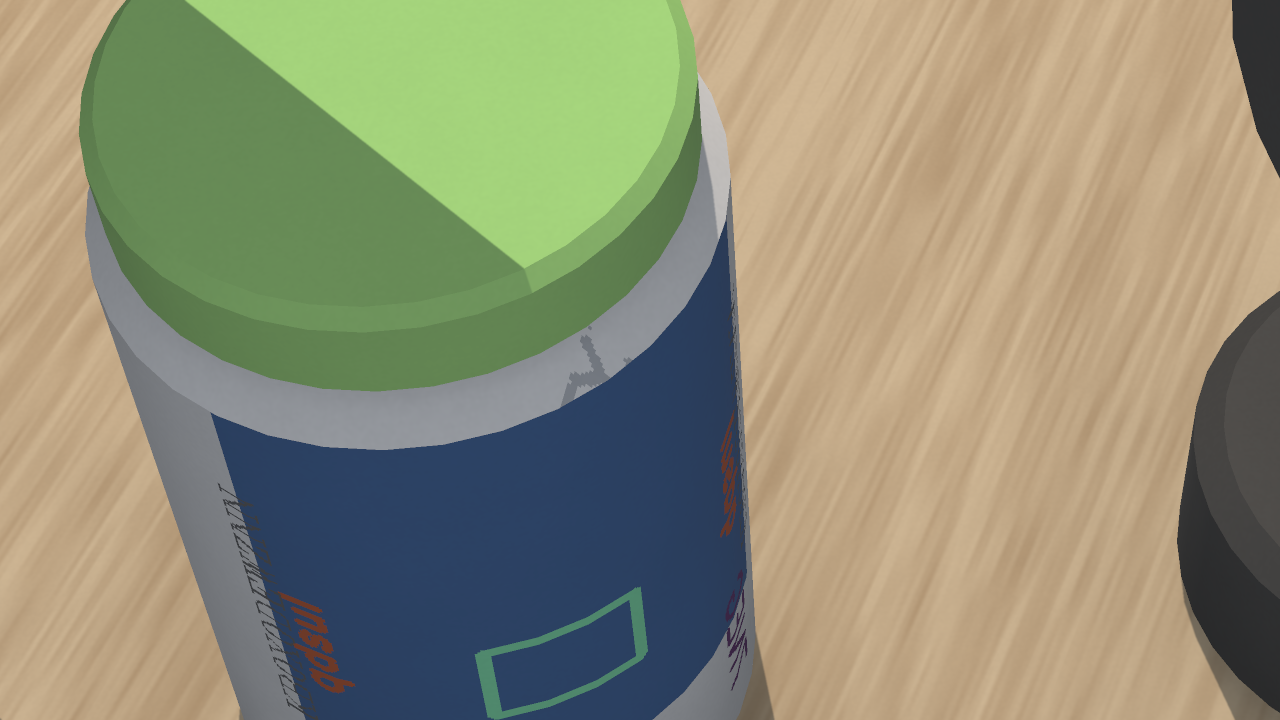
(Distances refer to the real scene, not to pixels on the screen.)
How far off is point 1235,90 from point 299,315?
0.237 metres

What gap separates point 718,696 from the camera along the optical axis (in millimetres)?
411

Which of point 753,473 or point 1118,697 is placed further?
point 753,473

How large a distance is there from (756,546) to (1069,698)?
55 millimetres

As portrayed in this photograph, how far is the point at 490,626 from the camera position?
359mm

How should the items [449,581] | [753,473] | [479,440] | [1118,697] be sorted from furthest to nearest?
[753,473] → [1118,697] → [449,581] → [479,440]

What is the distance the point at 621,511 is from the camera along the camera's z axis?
0.353 m

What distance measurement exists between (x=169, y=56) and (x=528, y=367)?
57 millimetres

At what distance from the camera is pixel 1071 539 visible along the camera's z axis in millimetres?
447

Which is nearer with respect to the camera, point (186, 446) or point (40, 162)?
point (186, 446)

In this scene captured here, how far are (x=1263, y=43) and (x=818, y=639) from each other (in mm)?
128

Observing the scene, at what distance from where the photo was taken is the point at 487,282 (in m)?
0.315

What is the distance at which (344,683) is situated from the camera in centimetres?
37.4

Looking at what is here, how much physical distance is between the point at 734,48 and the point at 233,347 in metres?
0.207

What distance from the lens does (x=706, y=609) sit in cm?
39.0

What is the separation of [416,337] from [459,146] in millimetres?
25

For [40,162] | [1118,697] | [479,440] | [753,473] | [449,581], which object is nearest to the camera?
[479,440]

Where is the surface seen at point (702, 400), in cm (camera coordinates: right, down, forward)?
(0.8, 0.5, 35.6)

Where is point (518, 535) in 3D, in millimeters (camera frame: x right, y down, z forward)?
(-15, 21, 345)

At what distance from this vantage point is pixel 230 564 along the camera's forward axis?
36.4 centimetres

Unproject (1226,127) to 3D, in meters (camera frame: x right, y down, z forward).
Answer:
(0.101, -0.040, 0.496)

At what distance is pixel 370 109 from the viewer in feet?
1.088
